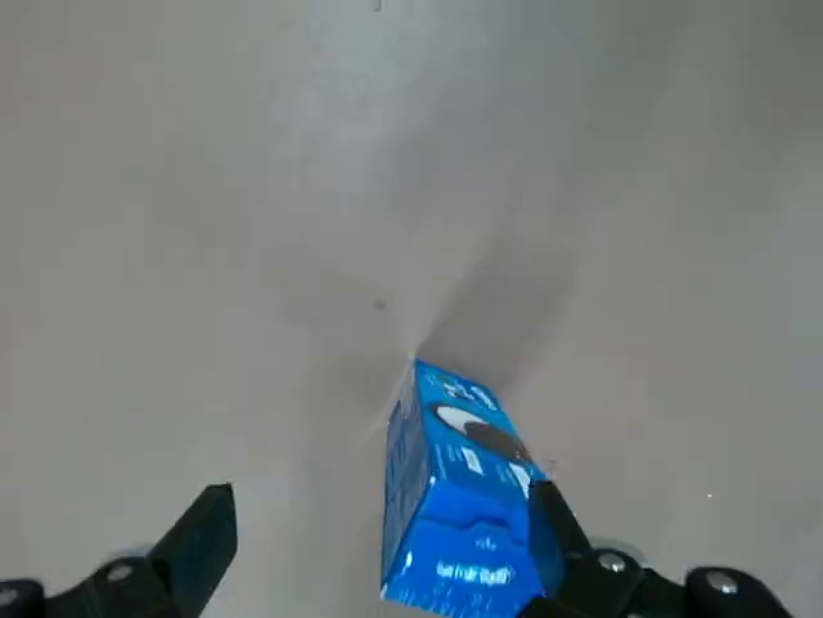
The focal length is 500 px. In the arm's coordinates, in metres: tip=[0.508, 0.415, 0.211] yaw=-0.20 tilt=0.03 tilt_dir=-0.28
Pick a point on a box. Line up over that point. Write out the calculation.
Box: at (461, 470)
Spot straight below the gripper: (393, 354)
Error right in the picture ~ 0.028 m
Error up in the picture ~ -0.015 m
Picture right, in the arm's axes = (cos(yaw), sin(yaw)) = (cos(-0.20), sin(-0.20)) = (0.980, -0.199)
Picture up, in the arm's axes = (-sin(yaw), cos(yaw)) = (0.199, 0.980)
Move = error right * picture right + error up * picture up = 0.028 * (0.980, -0.199) + (-0.015) * (0.199, 0.980) = (0.024, -0.020) m
Target = tip + move = (0.508, 0.415) + (0.024, -0.020) = (0.532, 0.395) m
Distance to move = sqrt(0.024**2 + (-0.020)**2) = 0.031 m
Lined up already (within 0.02 m)? 0.031 >= 0.02, so no
